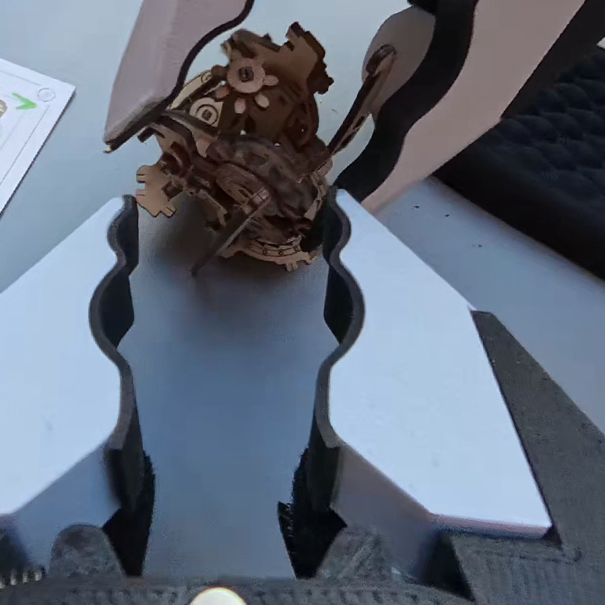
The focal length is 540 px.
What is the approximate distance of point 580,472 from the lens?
7.5cm

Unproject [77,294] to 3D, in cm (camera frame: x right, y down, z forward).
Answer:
(-4.1, -0.2, 9.2)

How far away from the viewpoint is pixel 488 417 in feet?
0.26

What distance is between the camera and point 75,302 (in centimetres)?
9.1

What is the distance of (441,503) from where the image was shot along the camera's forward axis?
70 millimetres

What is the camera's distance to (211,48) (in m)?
0.23

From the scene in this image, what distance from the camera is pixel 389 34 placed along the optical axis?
0.560 feet

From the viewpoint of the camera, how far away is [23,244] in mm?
171

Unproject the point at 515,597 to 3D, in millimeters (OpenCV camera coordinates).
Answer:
(21, 29, 63)

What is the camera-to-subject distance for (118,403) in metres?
0.08

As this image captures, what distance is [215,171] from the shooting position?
0.14 meters
